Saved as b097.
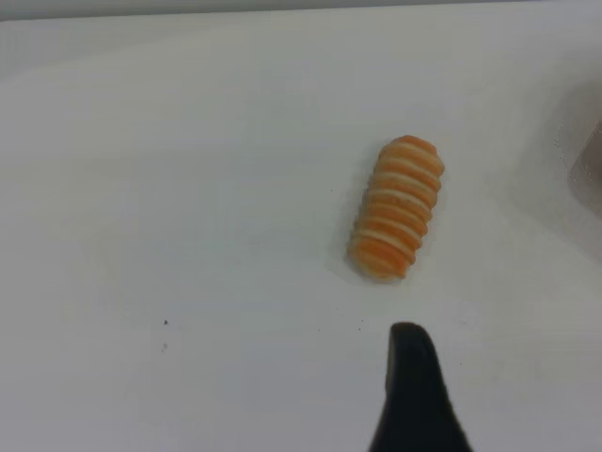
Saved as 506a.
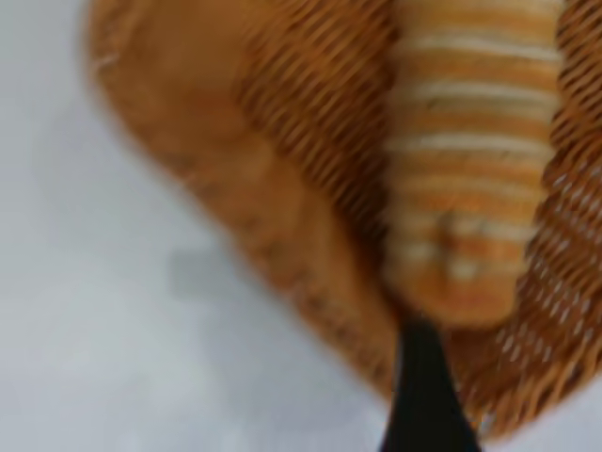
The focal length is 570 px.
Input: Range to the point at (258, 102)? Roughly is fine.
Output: around 0.27 metres
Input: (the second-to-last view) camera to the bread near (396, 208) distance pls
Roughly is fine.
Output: around 0.50 metres
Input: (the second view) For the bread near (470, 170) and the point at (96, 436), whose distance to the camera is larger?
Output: the point at (96, 436)
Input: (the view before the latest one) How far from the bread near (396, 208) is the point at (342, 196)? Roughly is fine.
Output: around 0.07 metres
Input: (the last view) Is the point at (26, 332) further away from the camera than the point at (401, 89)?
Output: yes
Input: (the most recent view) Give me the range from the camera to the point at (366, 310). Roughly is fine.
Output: around 0.22 metres
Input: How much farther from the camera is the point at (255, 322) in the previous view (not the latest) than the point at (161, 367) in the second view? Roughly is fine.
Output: 0.19 metres
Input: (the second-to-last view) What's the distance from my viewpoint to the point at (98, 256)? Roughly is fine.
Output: around 0.51 metres
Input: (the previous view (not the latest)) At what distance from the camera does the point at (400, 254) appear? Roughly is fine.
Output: around 0.49 metres
